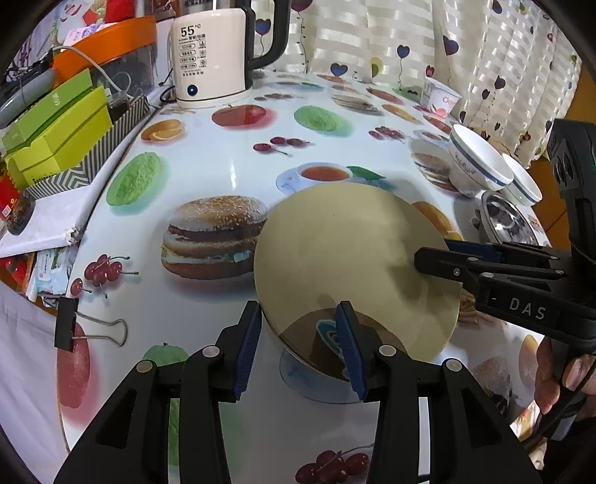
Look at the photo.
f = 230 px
Input: How far back from the lens is the spot at pixel <307, 435>? A rough figure will do.
Output: 11 centimetres
Input: How far back from the lens is the spot at pixel <241, 166>? A rough figure will do.
Output: 23 centimetres
Input: How far back from the lens is the spot at pixel <278, 226>? A rough figure will do.
Output: 15 centimetres
Input: How far back from the lens is the spot at pixel <458, 174>? A rough figure will do.
Output: 24 centimetres
Input: How far back from the lens is the spot at pixel <249, 56>? A rough figure will do.
Output: 28 centimetres
